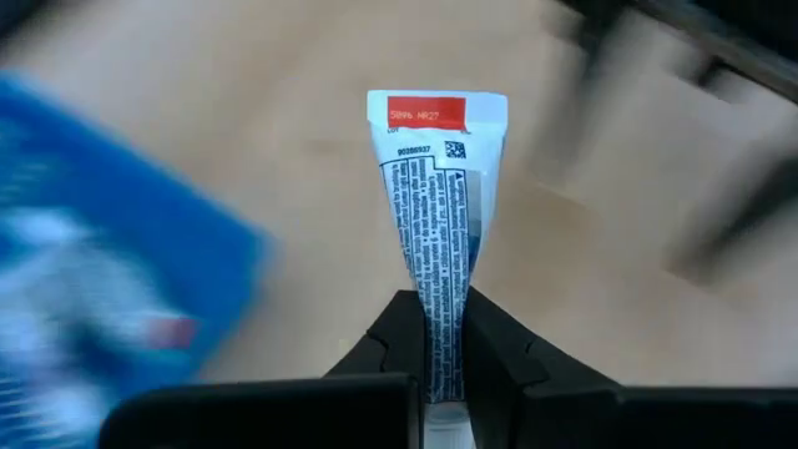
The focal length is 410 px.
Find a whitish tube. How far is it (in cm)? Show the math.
Position in the image: (439, 130)
Edge pixels: (437, 91), (437, 402)
Apparent span = 402 - 91 = 311 px
True span: about 6.8 cm
Depth = focal length * true span / apparent span = 410 * 6.8 / 311 = 9.0 cm
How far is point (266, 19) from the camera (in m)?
0.255
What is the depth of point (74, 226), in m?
0.176
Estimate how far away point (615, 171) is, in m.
0.229
